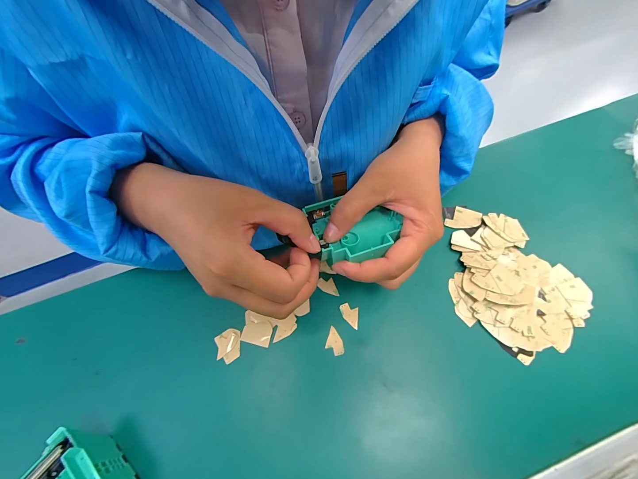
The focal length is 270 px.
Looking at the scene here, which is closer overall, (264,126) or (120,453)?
(264,126)

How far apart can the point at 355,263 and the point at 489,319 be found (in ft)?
0.507

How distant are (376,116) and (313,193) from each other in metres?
0.080

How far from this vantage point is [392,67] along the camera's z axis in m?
0.192

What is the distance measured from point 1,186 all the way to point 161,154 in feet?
0.537

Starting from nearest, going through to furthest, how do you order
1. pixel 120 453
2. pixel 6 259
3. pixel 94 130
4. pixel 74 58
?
pixel 74 58 < pixel 94 130 < pixel 120 453 < pixel 6 259

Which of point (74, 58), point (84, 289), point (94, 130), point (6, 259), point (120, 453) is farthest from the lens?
point (6, 259)

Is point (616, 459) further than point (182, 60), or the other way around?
point (616, 459)

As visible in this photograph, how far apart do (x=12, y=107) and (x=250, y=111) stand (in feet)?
0.541

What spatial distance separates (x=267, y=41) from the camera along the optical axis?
0.583ft

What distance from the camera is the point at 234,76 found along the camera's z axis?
182 mm

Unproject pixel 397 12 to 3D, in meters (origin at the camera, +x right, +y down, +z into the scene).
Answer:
(0.042, -0.122, 0.146)

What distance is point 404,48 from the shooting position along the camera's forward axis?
0.186 metres

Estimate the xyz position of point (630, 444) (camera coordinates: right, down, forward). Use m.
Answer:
(0.244, 0.161, 0.214)

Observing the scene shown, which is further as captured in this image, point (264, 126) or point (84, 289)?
point (84, 289)

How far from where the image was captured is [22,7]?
0.149m

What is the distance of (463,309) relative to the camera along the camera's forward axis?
0.881 ft

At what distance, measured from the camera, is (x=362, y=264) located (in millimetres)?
203

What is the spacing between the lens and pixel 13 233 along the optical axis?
105.3 cm

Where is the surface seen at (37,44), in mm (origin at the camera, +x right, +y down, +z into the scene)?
(-163, -113, 158)

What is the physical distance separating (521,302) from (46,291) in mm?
1481

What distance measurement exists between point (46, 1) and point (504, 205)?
16.46 inches

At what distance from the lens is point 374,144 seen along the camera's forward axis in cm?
21.6
